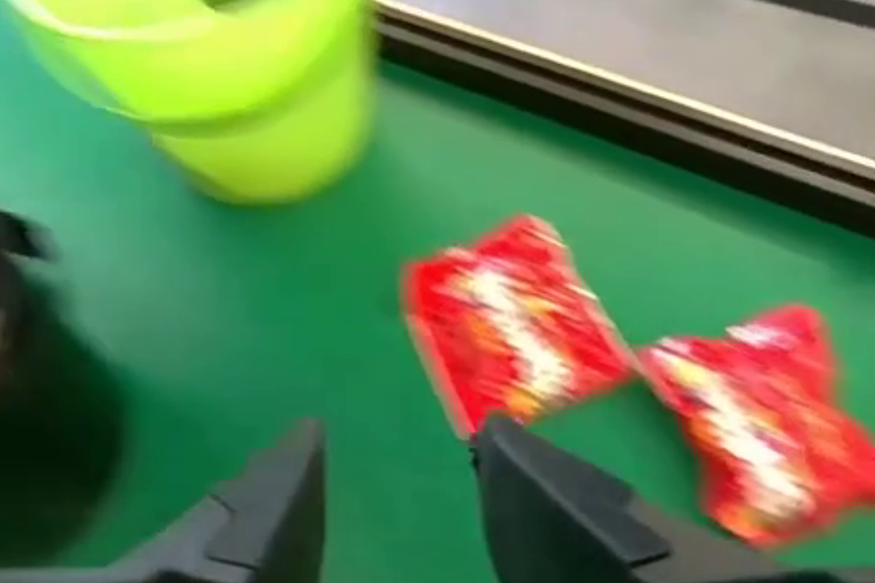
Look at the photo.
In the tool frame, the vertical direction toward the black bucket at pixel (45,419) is down.
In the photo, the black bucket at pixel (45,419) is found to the left of the gripper.
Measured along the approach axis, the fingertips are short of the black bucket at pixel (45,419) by 3.2 inches.
